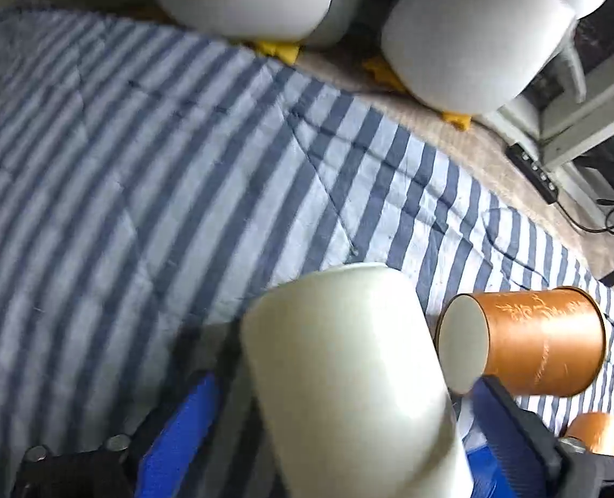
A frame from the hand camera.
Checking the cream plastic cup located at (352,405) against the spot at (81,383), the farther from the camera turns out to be the spot at (81,383).
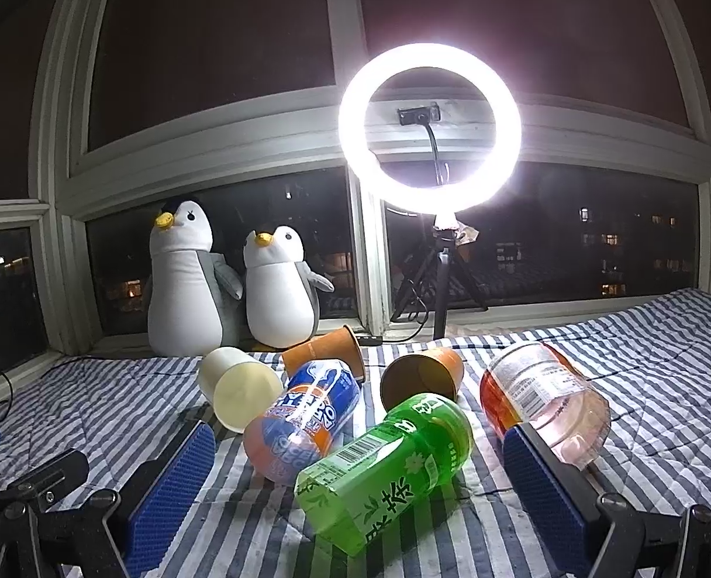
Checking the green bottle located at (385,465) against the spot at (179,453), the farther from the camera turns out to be the green bottle located at (385,465).
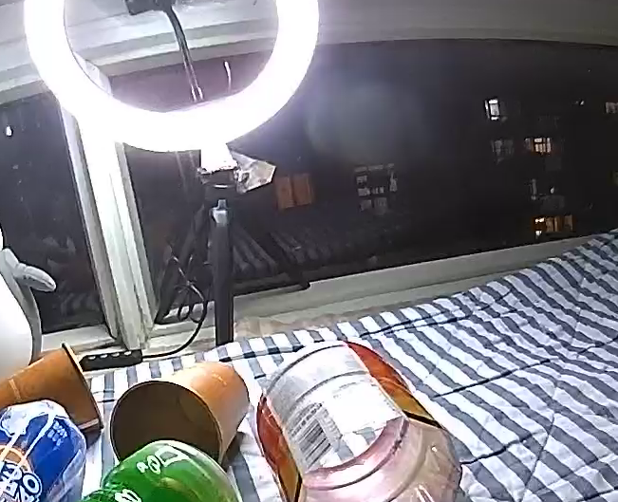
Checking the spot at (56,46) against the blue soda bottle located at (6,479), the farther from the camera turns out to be the spot at (56,46).
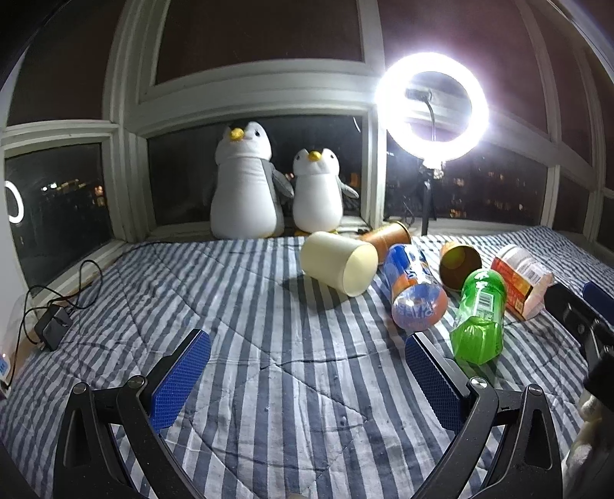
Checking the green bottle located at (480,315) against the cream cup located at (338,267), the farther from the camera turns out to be the cream cup.
